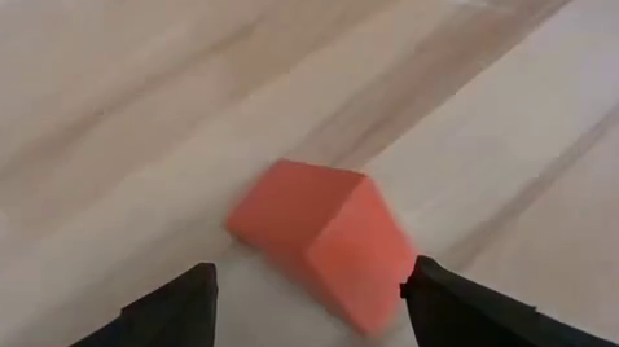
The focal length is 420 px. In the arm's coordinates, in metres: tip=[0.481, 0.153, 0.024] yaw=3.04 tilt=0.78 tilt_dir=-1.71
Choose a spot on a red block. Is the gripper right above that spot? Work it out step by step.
Red block: at (328, 241)
Spot straight below the gripper: (313, 277)
Error right in the image ≈ 0.003 m
Error up in the image ≈ 0.007 m
Image right, in the arm's axes = (cos(yaw), sin(yaw)) = (cos(3.04), sin(3.04)) = (-0.995, 0.101)
Image up, in the arm's axes = (-sin(yaw), cos(yaw)) = (-0.101, -0.995)
Move = error right × image right + error up × image up = 0.003 × (-0.995, 0.101) + 0.007 × (-0.101, -0.995) = (-0.004, -0.007) m
Goal = tip + move = (0.481, 0.153) + (-0.004, -0.007) = (0.477, 0.146) m
Distance to move = √((-0.004)² + (-0.007)²) = 0.008 m
Lined up (within 0.02 m)? 0.008 < 0.02, so yes
